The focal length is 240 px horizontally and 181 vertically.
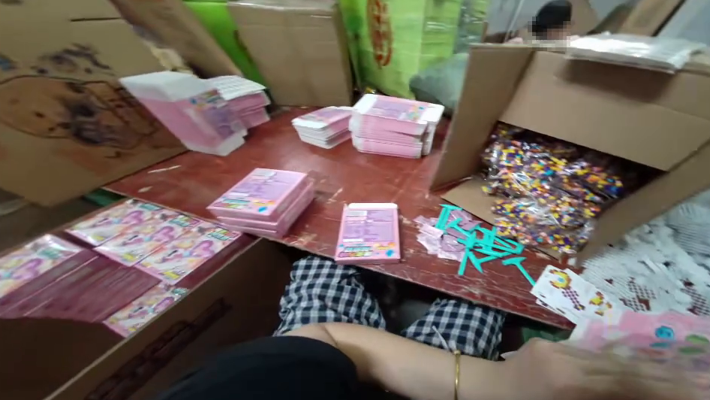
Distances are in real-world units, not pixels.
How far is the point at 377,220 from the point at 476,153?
335 millimetres

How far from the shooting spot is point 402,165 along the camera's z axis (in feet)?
2.56

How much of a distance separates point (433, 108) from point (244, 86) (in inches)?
26.22

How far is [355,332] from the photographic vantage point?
27.4 centimetres

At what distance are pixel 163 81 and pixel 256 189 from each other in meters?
0.46

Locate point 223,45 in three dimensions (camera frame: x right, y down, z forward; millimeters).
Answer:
(-518, -846, 1158)

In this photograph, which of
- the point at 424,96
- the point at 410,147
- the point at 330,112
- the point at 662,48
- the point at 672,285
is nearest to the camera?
the point at 662,48

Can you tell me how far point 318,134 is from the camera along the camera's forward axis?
2.793ft

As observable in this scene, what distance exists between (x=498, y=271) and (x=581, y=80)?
1.638 feet

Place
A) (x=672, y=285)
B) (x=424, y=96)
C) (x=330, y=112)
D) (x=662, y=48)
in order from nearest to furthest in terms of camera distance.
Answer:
(x=662, y=48), (x=672, y=285), (x=330, y=112), (x=424, y=96)

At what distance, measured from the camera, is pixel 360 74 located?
1.23 metres

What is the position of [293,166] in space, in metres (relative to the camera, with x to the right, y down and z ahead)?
(-0.189, -0.147, 0.854)

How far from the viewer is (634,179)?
1.289ft

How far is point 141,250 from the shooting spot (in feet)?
2.31

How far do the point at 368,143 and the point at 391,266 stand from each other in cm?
51.3

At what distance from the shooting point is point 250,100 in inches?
39.01

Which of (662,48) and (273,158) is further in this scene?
(273,158)

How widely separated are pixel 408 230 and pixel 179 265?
0.53m

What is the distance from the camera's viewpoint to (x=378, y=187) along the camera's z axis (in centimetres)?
69.2

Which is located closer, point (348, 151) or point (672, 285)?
point (672, 285)

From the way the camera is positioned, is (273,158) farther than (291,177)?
Yes

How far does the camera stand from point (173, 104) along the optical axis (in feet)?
2.49

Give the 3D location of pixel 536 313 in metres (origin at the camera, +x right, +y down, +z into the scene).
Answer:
(0.342, 0.287, 0.384)
